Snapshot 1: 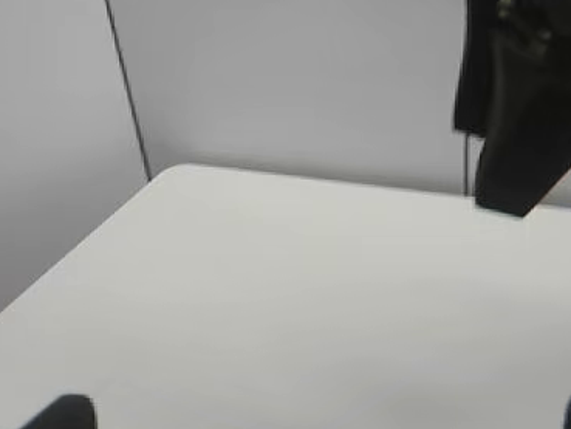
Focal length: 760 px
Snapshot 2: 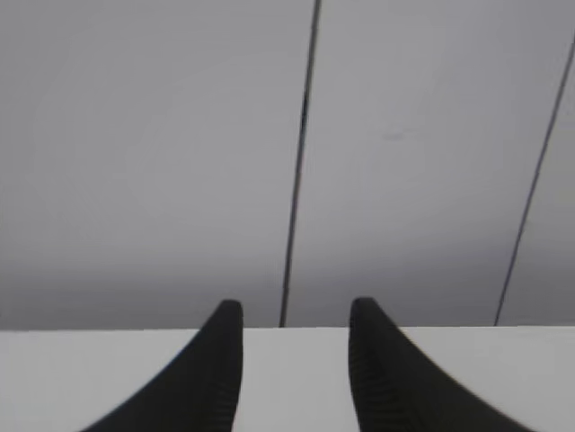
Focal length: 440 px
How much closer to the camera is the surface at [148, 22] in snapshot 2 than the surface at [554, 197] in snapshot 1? 9.1 in
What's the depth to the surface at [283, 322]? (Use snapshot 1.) 24.8 in
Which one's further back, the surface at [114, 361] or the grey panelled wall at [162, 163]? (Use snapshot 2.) The grey panelled wall at [162, 163]
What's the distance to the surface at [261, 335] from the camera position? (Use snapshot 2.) 20.6 in
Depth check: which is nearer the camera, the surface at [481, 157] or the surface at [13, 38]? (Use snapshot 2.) The surface at [13, 38]
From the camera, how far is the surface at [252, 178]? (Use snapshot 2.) 23.0 in
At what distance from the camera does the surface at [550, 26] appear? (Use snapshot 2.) 21.8 in
